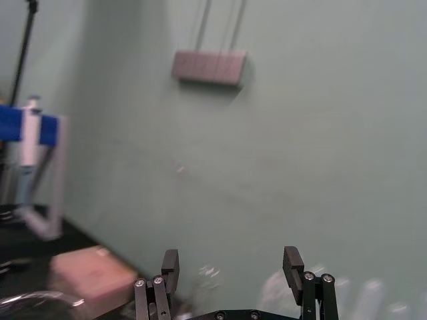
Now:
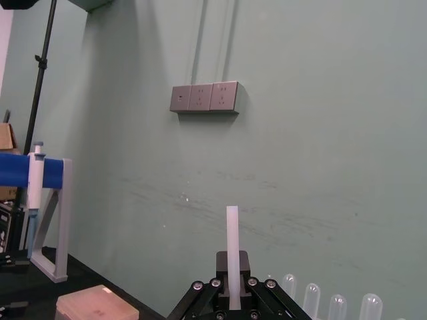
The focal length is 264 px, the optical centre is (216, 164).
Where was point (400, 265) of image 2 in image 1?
[380, 250]
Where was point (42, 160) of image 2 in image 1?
[38, 116]
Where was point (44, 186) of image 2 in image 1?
[40, 143]
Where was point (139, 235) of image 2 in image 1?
[129, 199]
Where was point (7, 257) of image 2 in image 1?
[7, 213]
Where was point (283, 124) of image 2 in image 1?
[287, 104]
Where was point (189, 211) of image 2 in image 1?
[182, 180]
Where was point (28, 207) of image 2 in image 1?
[20, 162]
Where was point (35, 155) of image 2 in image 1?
[31, 110]
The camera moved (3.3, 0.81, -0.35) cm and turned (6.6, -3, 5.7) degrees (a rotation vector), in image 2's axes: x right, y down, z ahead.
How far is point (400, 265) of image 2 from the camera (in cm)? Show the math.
In image 1: (380, 250)
Lens distortion: small
Without the rotation = (380, 250) rotated by (-6.6, 3, -5.7) degrees = (418, 270)
Parallax in x = 418 − 400 = 18 px
Pixels from centre = 418 − 216 = 202 px
Depth = (focal length × move right − pixels from centre × move ahead) ÷ parallax = (264 × 3.3 − 202 × (-0.35)) ÷ 18 = (871.2 − (-70.7)) ÷ 18 = 941.9 ÷ 18 = 52.3 cm
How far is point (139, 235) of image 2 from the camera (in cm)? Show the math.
In image 1: (129, 199)
Lens distortion: small
Without the rotation = (129, 199) rotated by (-6.6, 3, -5.7) degrees = (148, 238)
Parallax in x = 148 − 139 = 9 px, too small to triangulate
Depth by eye ≈ 99.3 cm
